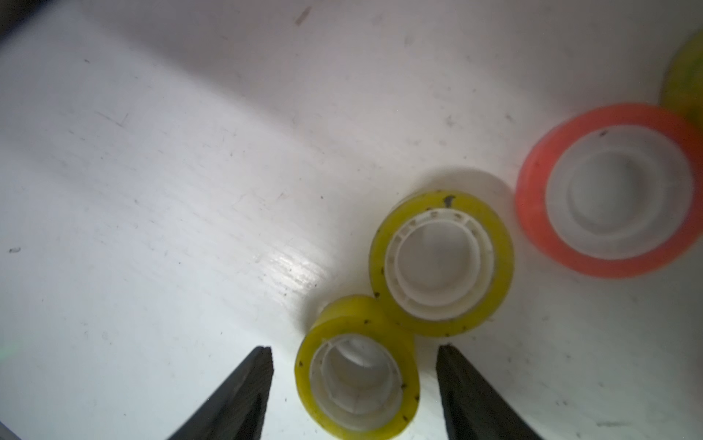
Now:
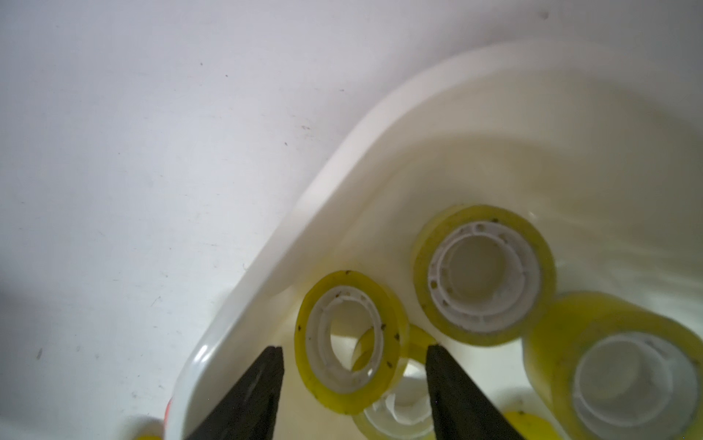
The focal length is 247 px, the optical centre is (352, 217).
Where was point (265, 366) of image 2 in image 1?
on the gripper
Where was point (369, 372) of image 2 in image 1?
moved
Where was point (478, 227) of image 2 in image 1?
moved
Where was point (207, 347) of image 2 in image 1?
moved
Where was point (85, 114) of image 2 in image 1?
out of view
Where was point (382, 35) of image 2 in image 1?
out of view
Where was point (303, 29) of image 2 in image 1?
out of view
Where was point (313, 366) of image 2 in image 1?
moved
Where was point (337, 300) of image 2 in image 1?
moved
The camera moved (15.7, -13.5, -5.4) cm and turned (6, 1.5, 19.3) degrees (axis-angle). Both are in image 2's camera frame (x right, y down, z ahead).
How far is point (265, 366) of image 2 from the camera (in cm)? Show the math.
Same point in image 1: it moves with the camera, so can't triangulate
Depth by eye ≈ 8.1 cm
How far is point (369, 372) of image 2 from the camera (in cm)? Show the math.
Same point in image 1: it moved, so can't triangulate
Depth by eye ≈ 9.2 cm
